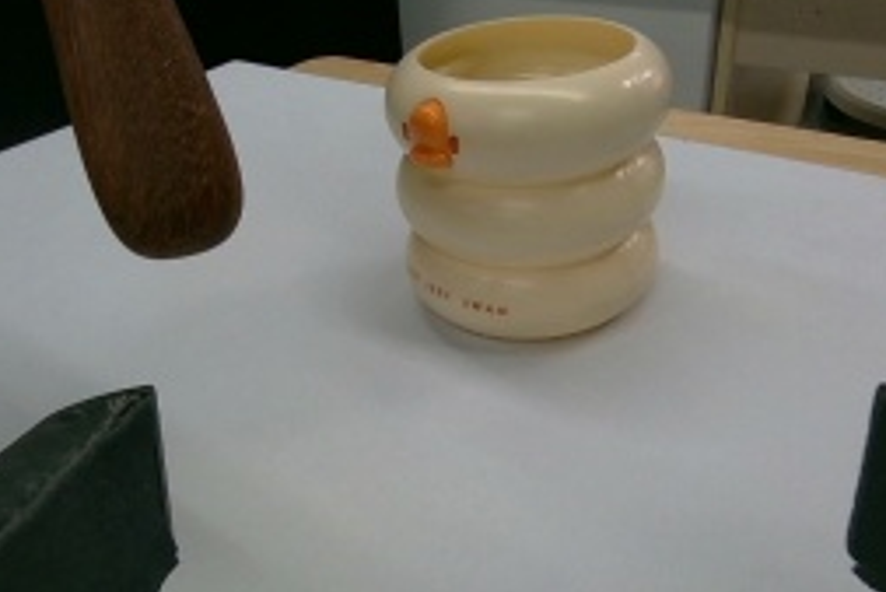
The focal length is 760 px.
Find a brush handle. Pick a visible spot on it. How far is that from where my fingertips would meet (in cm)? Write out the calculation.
Where the fingertips would meet: pixel (502, 426), depth ≈ 11.2 cm
Brush handle: pixel (138, 92), depth ≈ 15.0 cm
Ahead = object depth - fingertip depth = 15.0 - 11.2 = 3.8 cm
Right of the fingertips ≈ -6.9 cm
Down from the fingertips ≈ -6.3 cm
Distance = √(ahead² + right² + down²) = √(3.8² + (-6.9)² + (-6.3)²) = 10.1 cm
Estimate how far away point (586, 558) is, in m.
0.22
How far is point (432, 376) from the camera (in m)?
0.29
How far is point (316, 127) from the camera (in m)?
0.51
